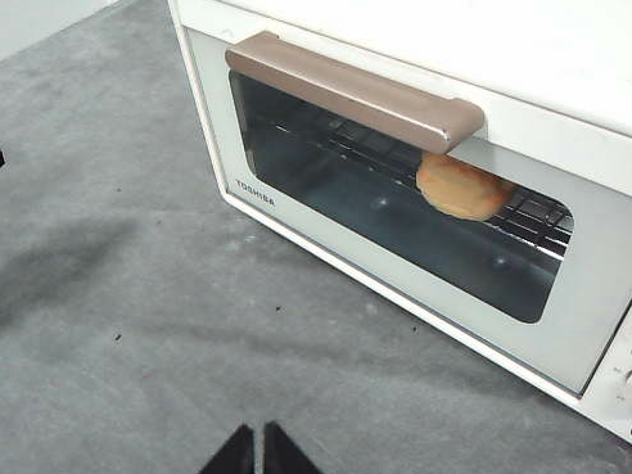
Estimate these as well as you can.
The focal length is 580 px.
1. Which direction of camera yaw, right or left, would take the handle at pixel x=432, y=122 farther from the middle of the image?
left
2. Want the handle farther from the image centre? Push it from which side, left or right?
left
